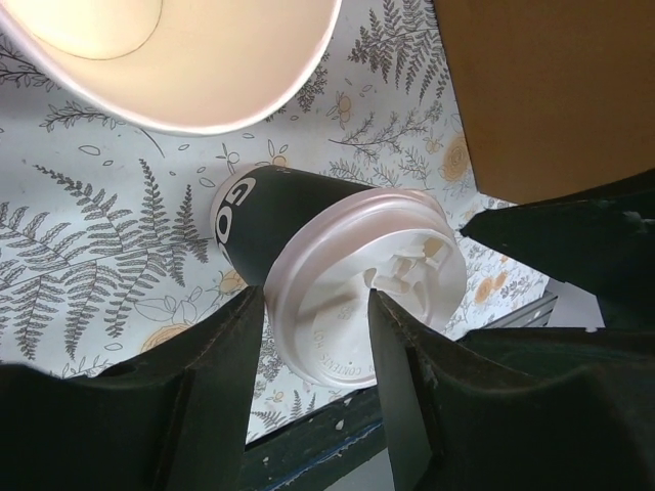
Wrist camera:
Left/right offset of the white lid seen at x=383, y=239 with respect to the end effector, in mm? -> 24 to the right
What's the forward offset of the white lid seen at x=383, y=239 from the fingertips along the tool axis, in mm? Number only. -> 11
